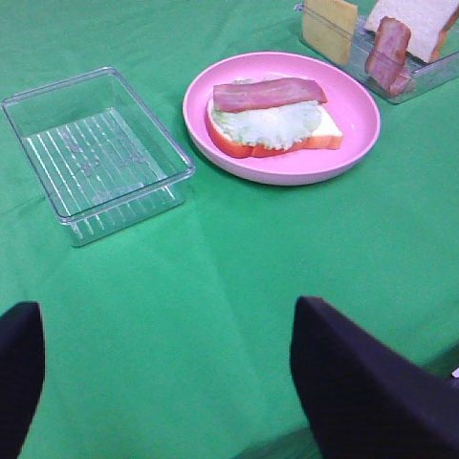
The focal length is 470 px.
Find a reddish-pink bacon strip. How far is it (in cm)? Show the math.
Pixel: (273, 93)
Opposite edges: (213, 99), (322, 88)
Apparent span = √((322 - 213)² + (99 - 88)²) = 110 px
True span ≈ 12.5 cm
Distance from the camera = focal length × true span / apparent span = 470 × 12.5 / 110 = 53.4 cm
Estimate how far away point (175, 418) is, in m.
0.34
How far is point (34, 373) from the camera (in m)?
0.11
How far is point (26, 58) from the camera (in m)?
0.64
